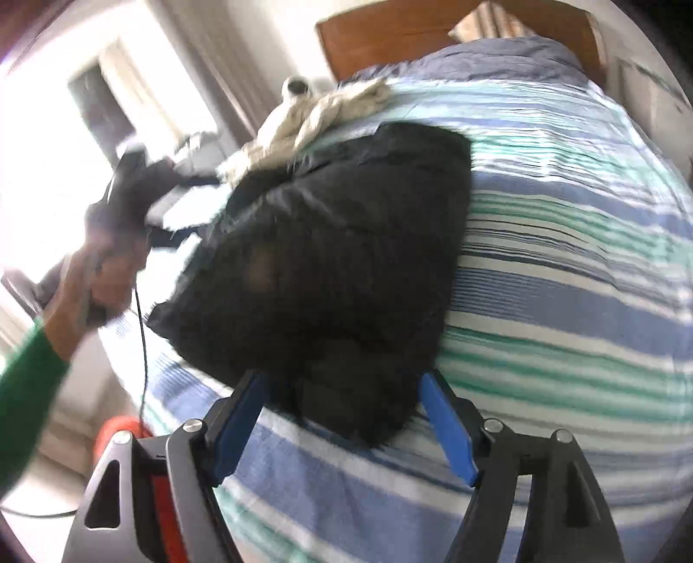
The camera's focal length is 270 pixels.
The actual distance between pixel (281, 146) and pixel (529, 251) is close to 68.8 centimeters.
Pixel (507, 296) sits 22.0 centimeters from the camera.
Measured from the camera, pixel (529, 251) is 23.8 centimeters away.
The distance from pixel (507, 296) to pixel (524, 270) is 4.1 centimeters.
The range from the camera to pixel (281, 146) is 66.3 centimeters.
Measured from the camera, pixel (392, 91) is 84.9 centimeters away.
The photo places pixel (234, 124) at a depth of 173.1 centimeters.
